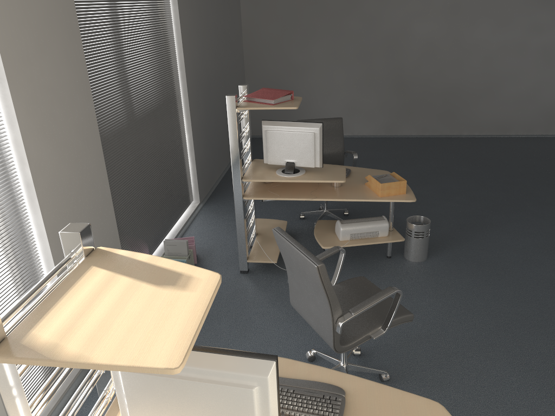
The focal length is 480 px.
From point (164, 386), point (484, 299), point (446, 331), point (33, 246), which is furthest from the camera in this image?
point (484, 299)

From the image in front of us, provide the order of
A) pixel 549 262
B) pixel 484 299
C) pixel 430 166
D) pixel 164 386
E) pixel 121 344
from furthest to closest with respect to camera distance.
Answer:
pixel 430 166 > pixel 549 262 > pixel 484 299 > pixel 164 386 > pixel 121 344

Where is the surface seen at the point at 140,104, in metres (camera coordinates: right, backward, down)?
(-1.18, -4.15, -0.89)

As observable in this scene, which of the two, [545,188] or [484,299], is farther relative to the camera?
[545,188]

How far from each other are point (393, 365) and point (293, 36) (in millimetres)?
5987

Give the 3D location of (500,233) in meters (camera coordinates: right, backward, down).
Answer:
(2.22, -4.78, 0.26)

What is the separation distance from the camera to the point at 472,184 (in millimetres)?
6008

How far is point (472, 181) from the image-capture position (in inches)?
241

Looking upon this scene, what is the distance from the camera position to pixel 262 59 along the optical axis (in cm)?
795

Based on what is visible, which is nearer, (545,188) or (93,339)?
(93,339)

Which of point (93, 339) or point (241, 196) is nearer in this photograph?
point (93, 339)

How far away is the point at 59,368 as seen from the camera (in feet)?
4.88

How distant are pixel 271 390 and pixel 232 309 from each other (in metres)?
2.47

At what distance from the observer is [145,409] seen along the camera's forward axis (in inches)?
57.1

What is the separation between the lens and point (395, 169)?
6661mm

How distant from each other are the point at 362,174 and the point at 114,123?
2166 mm

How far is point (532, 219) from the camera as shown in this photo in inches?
199

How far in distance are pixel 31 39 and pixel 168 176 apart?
2.35 m

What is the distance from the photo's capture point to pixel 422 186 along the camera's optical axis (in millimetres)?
6037

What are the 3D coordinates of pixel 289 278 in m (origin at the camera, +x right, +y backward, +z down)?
(0.07, -2.85, 0.42)

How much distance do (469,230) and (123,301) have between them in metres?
4.26

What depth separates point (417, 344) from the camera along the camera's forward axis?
3313mm

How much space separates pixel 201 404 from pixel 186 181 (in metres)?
4.19
